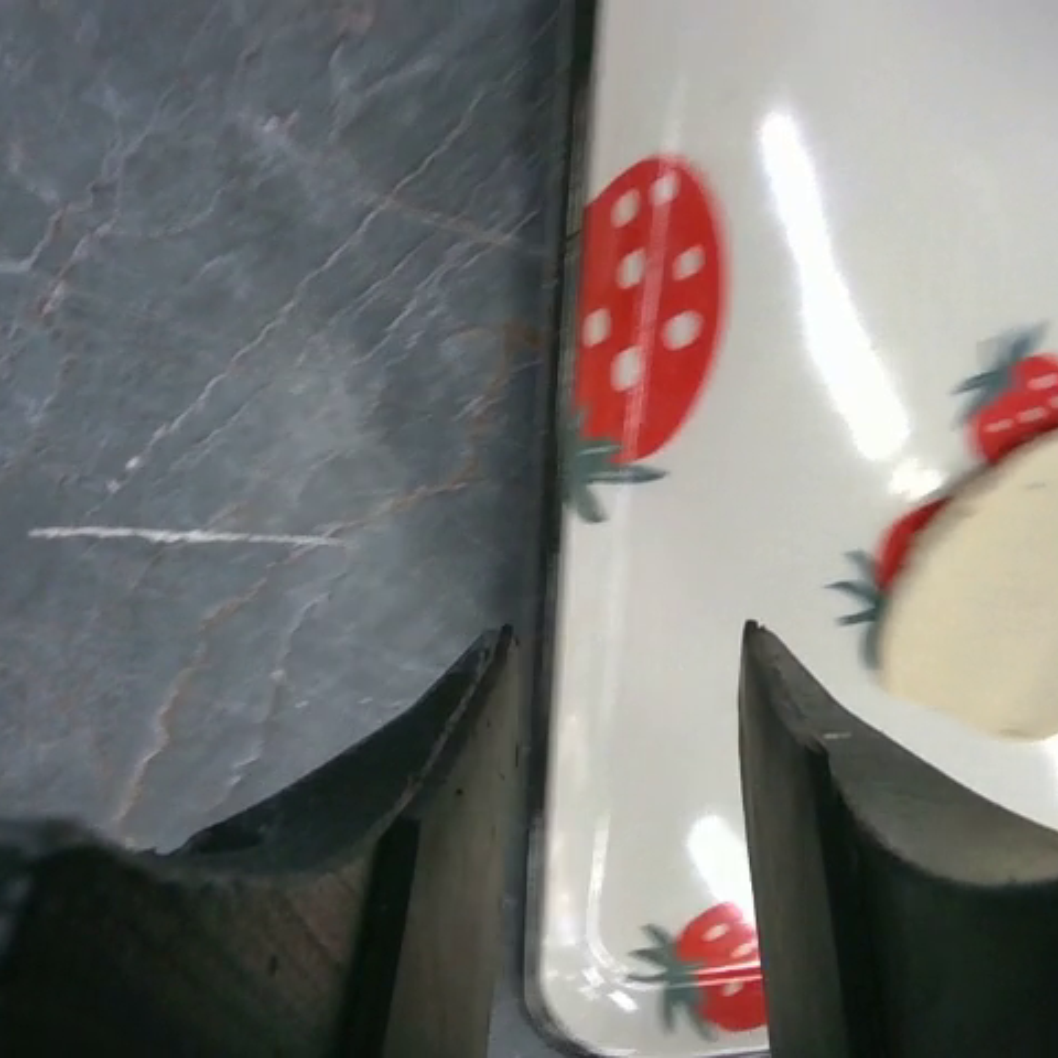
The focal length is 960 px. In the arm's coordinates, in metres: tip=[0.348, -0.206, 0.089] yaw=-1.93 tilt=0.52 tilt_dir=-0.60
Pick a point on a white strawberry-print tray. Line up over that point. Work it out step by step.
White strawberry-print tray: pixel (968, 221)
Going straight down, the gripper lands at: (583, 482)
Error right in the image: about 0.091 m
Error up in the image: about 0.059 m
Image right, in the arm's axes = (cos(yaw), sin(yaw)) = (cos(-1.93), sin(-1.93)) = (-0.352, -0.936)
Image up, in the arm's axes = (-sin(yaw), cos(yaw)) = (0.936, -0.352)
Move = error right * image right + error up * image up = 0.091 * (-0.352, -0.936) + 0.059 * (0.936, -0.352) = (0.023, -0.106) m
New position = tip + move = (0.348, -0.206) + (0.023, -0.106) = (0.371, -0.312) m
Distance to move = sqrt(0.023^2 + (-0.106)^2) = 0.108 m
Lined up before the move (within 0.02 m)? 0.108 >= 0.02, so no
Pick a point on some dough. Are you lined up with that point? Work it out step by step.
Dough: pixel (1039, 583)
Going straight down, the gripper lands at: (583, 482)
Error right in the image: about 0.126 m
Error up in the image: about -0.036 m
Image right, in the arm's axes = (cos(yaw), sin(yaw)) = (cos(-1.93), sin(-1.93)) = (-0.352, -0.936)
Image up, in the arm's axes = (-sin(yaw), cos(yaw)) = (0.936, -0.352)
Move = error right * image right + error up * image up = 0.126 * (-0.352, -0.936) + (-0.036) * (0.936, -0.352) = (-0.078, -0.105) m
New position = tip + move = (0.348, -0.206) + (-0.078, -0.105) = (0.270, -0.311) m
Distance to move = sqrt((-0.078)^2 + (-0.105)^2) = 0.131 m
Lined up (within 0.02 m)? 0.131 >= 0.02, so no
